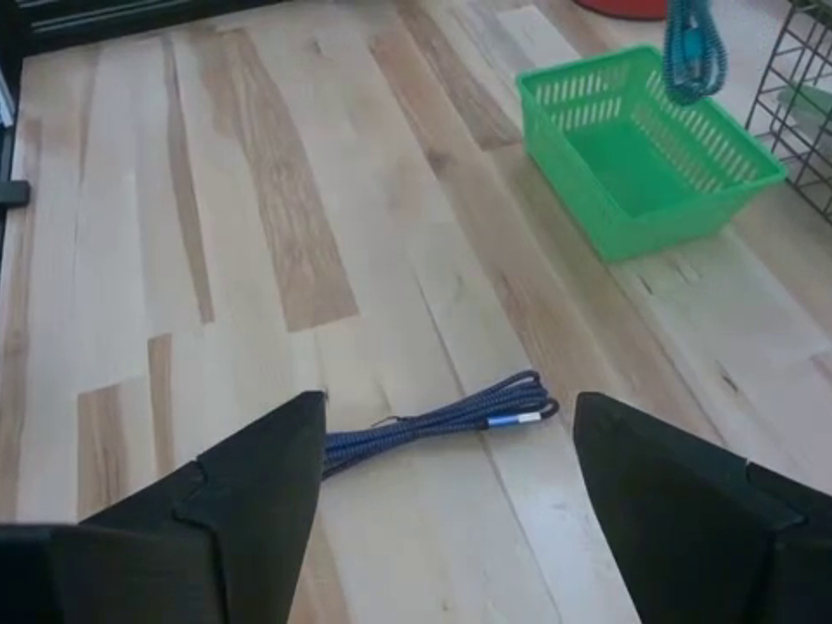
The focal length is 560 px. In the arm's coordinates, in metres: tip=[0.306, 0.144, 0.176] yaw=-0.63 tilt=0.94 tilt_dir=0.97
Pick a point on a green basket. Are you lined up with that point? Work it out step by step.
Green basket: at (652, 163)
Where the gripper would land if it went straight down: (436, 572)
Error right in the picture ≈ 0.173 m
Error up in the picture ≈ 0.282 m
Picture right, in the arm's axes = (cos(yaw), sin(yaw)) = (cos(-0.63), sin(-0.63)) = (0.808, -0.589)
Picture up, in the arm's axes = (-sin(yaw), cos(yaw)) = (0.589, 0.808)
Move = error right × picture right + error up × picture up = 0.173 × (0.808, -0.589) + 0.282 × (0.589, 0.808) = (0.306, 0.126) m
New position = tip + move = (0.306, 0.144) + (0.306, 0.126) = (0.612, 0.270) m
Distance to move = √(0.306² + 0.126²) = 0.331 m
Lined up (within 0.02 m)? 0.331 ≥ 0.02, so no
